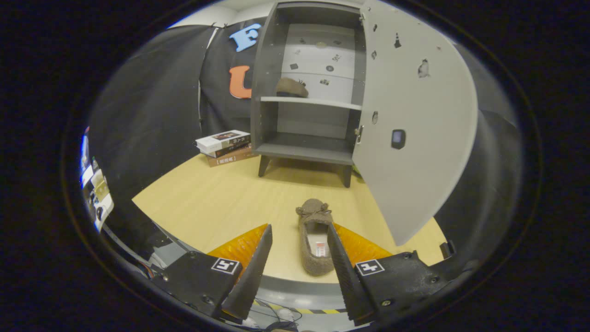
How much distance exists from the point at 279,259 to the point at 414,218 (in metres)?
0.257

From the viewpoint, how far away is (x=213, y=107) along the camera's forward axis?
867 millimetres

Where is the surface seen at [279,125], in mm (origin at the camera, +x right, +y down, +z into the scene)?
(-100, -242, 706)

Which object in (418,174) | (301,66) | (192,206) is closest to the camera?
(418,174)

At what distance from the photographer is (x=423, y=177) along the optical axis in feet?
0.466

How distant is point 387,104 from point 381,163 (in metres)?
0.143

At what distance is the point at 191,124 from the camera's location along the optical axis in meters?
0.835

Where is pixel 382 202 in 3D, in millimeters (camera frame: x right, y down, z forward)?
(158, 76, 242)

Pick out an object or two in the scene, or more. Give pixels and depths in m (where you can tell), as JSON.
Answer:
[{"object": "brown shoe", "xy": [315, 240]}, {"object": "cabinet", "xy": [306, 150], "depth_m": 0.538}, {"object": "bench", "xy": [207, 203], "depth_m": 0.380}]

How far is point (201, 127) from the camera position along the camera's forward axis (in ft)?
3.062

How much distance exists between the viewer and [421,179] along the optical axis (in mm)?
147

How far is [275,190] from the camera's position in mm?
499

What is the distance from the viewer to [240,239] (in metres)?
0.106

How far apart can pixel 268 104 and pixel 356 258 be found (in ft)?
1.969

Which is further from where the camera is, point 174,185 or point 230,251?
point 174,185

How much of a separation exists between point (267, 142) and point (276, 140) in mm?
44

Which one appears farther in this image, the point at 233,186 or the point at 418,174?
the point at 233,186

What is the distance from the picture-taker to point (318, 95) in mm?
615
